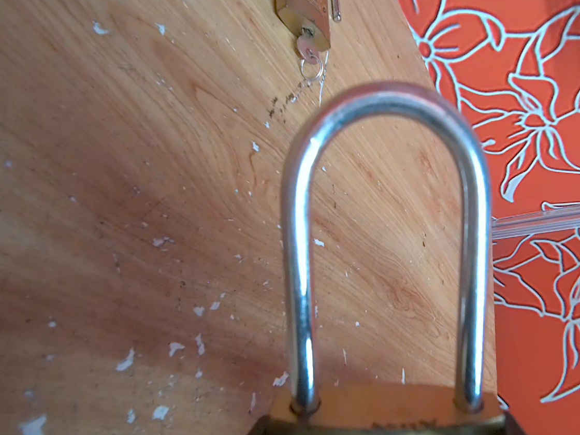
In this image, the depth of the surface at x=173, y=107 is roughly 7.2 in.
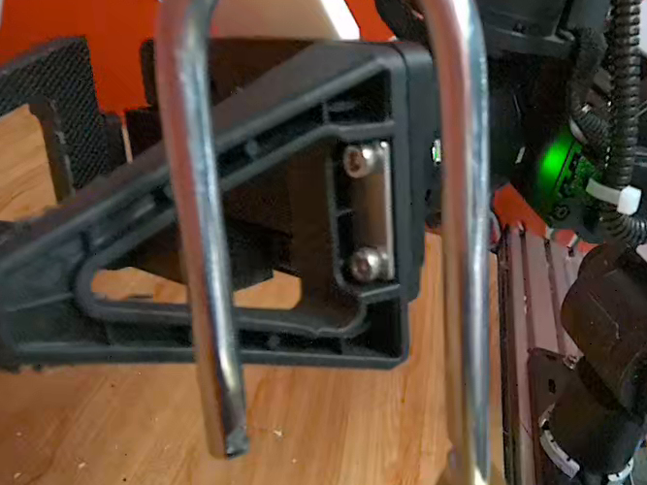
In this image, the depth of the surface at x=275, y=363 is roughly 5.3 in.
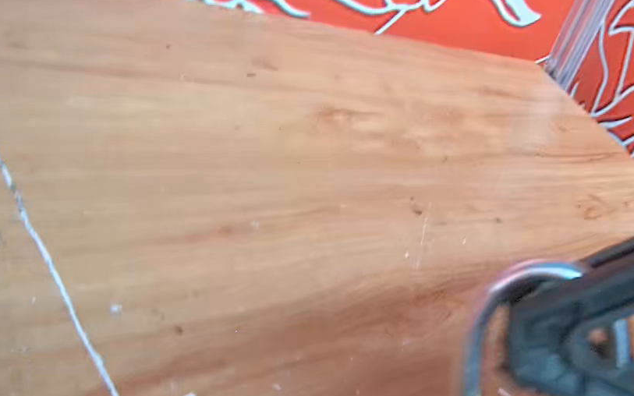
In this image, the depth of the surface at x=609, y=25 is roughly 26.5 in.
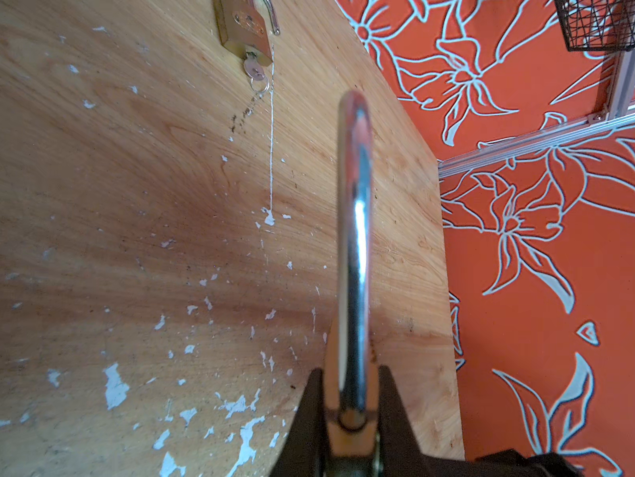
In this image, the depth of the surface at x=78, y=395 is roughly 5.6 in.
